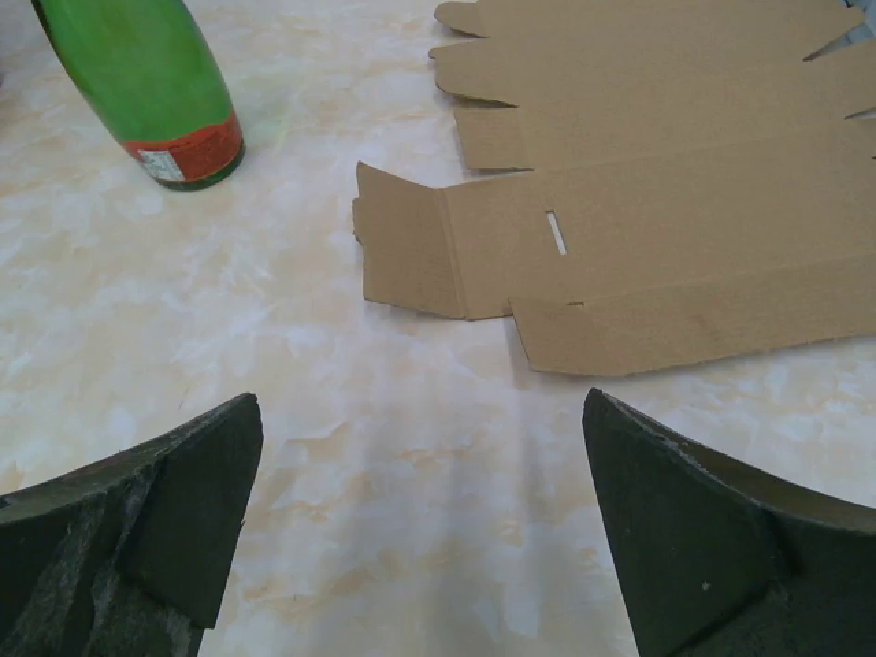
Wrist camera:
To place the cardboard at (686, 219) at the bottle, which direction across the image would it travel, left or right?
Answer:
left
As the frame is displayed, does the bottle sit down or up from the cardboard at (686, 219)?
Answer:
up
